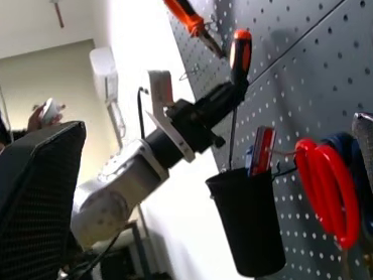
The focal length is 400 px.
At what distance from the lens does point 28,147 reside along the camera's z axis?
0.077 metres

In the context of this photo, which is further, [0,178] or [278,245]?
[278,245]

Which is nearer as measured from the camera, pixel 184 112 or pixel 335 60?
pixel 335 60

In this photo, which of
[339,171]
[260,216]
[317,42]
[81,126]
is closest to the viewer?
[81,126]

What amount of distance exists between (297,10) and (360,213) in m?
0.194

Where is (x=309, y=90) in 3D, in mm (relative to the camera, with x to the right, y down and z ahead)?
(123, -49, 396)

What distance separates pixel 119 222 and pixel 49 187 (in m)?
0.343

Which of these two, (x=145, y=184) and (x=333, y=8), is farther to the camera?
(x=145, y=184)

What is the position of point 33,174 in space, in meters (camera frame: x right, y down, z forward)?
(-0.027, 0.006, 0.071)

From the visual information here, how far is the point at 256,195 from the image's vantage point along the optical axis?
461 millimetres

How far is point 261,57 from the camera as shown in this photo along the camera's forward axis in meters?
0.473

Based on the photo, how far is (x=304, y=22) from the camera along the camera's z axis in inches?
14.62

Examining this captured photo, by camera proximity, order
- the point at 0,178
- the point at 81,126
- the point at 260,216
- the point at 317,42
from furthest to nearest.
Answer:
1. the point at 260,216
2. the point at 317,42
3. the point at 81,126
4. the point at 0,178

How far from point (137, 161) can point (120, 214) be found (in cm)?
5.5

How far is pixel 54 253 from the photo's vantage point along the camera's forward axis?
81mm

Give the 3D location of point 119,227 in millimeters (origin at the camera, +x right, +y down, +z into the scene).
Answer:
(-68, 89, 415)

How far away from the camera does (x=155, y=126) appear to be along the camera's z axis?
0.426 meters

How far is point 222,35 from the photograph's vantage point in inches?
22.16

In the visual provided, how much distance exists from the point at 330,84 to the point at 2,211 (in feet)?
1.128

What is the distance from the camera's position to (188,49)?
73.2 centimetres

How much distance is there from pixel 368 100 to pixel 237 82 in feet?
0.452

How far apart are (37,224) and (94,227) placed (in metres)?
0.341

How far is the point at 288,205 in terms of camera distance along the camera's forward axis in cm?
51.8
